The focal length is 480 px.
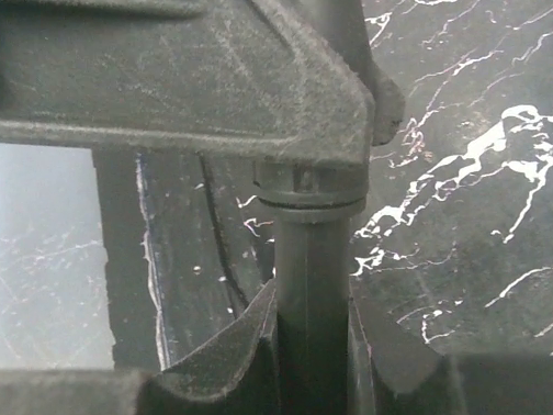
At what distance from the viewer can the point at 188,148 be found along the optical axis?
0.275ft

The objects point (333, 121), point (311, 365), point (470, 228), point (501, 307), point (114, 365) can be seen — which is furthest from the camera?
point (114, 365)

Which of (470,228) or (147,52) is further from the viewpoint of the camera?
(470,228)

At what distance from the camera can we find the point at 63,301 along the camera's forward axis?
465 millimetres

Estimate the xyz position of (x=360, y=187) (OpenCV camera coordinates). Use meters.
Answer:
(0.018, -0.004, 0.101)

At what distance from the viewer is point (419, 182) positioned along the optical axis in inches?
12.13

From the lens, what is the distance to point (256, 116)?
0.08 metres

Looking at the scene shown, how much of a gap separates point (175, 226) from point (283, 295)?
325 millimetres

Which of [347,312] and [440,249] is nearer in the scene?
[347,312]

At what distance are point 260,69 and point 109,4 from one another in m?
0.03

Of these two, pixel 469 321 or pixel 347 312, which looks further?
pixel 469 321

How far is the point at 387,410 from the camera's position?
4.8cm

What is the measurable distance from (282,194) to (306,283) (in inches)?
0.83

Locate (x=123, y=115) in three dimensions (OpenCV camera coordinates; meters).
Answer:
(-0.026, -0.016, 0.085)

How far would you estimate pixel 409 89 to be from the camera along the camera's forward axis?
0.34 meters

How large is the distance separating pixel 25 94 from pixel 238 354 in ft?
0.19

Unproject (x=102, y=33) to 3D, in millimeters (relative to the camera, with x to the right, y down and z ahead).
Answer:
(-29, -29, 83)

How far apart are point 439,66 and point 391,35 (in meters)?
0.06

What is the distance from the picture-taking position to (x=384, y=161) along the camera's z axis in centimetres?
32.9

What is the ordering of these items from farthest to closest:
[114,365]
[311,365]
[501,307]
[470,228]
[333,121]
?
[114,365], [470,228], [501,307], [311,365], [333,121]

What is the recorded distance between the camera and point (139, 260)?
426 mm

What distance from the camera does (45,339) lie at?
457mm

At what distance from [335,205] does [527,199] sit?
213 mm
